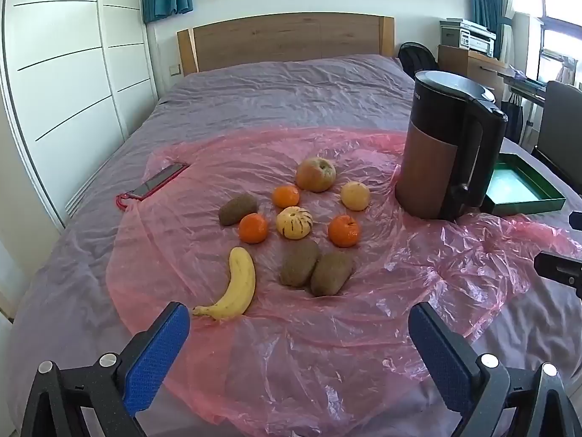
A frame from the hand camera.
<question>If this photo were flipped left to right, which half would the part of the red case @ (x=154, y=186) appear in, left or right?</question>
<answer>right</answer>
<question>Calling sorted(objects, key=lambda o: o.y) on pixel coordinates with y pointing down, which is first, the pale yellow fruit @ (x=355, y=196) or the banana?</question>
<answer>the pale yellow fruit</answer>
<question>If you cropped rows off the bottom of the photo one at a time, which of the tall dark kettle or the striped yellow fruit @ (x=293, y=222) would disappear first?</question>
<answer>the striped yellow fruit</answer>
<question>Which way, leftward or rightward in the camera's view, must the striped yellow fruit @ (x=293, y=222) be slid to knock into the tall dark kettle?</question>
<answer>rightward</answer>
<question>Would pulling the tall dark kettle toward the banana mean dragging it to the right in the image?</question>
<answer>no</answer>
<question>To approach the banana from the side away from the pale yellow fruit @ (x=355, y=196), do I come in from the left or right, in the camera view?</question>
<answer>left</answer>
